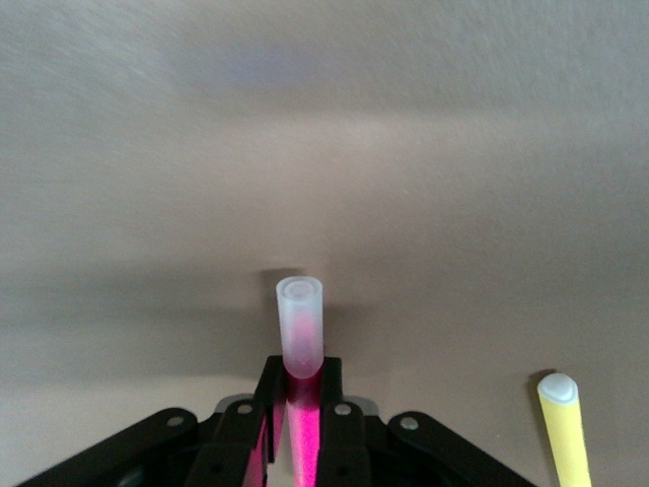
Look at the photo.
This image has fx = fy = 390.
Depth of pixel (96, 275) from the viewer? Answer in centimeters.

Approximately 14.1 cm.

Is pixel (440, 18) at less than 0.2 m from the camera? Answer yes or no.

Yes.

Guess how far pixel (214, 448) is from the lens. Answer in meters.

Approximately 0.092 m.

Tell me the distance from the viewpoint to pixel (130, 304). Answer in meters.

Approximately 0.148 m.

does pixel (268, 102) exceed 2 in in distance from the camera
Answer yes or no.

Yes.

